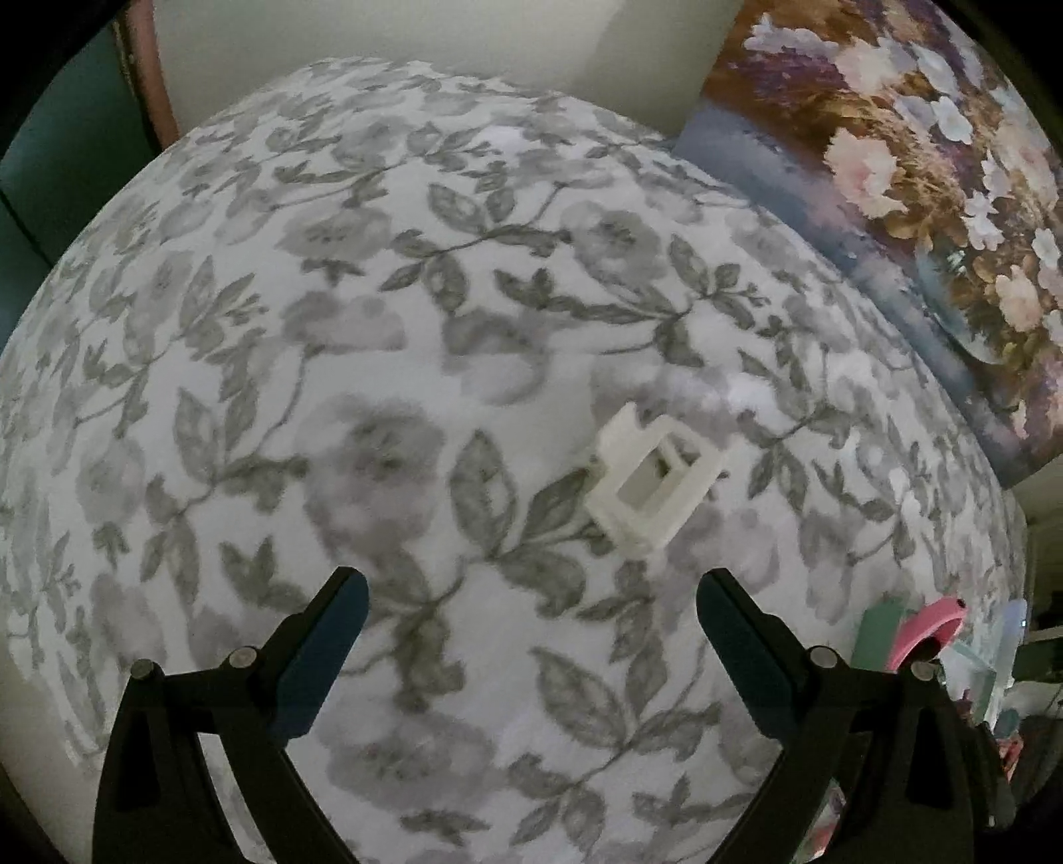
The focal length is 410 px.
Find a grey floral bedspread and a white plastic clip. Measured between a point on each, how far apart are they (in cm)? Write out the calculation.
Grey floral bedspread: at (359, 325), depth ~ 17.4 cm
White plastic clip: at (658, 472), depth ~ 15.9 cm
Offset in the image plane ~ 14.9 cm
Depth offset = 17.4 - 15.9 = 1.5 cm
Straight-line distance = sqrt(offset in the image plane**2 + depth offset**2) = sqrt(14.9**2 + 1.5**2) = 15.0 cm
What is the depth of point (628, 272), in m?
0.208
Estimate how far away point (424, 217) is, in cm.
20.2
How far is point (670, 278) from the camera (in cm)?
21.2
